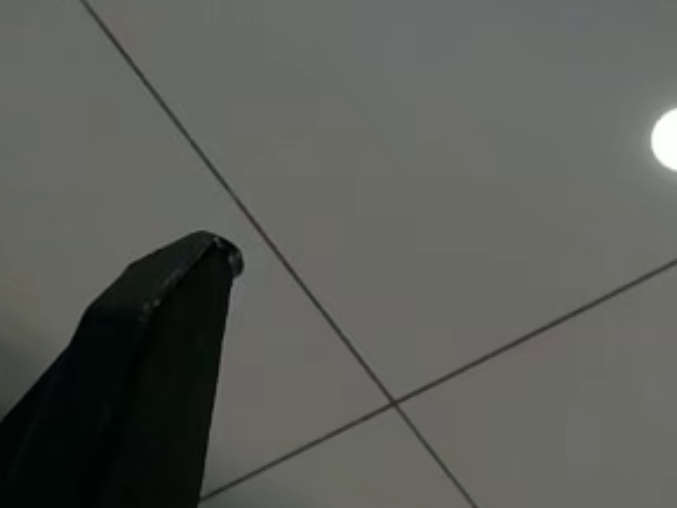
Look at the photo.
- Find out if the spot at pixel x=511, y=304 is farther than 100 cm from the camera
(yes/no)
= no
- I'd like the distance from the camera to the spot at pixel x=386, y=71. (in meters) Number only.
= 0.669
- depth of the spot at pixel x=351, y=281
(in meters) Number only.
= 0.757
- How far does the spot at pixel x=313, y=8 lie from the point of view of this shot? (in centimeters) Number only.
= 66.5
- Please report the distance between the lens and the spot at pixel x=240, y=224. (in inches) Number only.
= 30.2
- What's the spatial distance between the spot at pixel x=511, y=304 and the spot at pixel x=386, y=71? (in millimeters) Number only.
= 201
